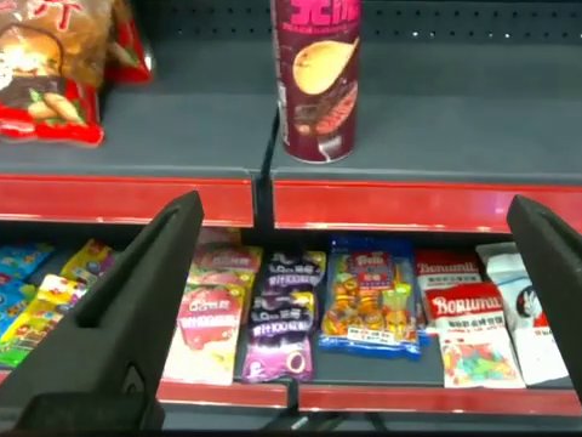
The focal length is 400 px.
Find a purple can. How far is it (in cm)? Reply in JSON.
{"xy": [317, 24], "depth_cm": 25.8}
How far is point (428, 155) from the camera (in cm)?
34.2
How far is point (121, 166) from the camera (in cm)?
33.3
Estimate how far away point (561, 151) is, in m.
0.350
